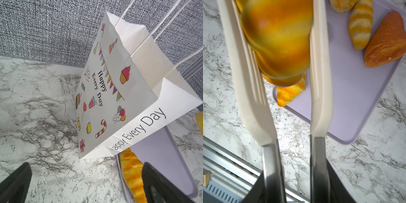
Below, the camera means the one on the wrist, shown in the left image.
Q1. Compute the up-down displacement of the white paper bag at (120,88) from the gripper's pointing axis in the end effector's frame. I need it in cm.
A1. 3.4 cm up

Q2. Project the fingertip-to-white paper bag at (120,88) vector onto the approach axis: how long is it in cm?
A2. Approx. 9.2 cm

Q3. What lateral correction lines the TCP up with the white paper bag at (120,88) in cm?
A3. 5.2 cm right

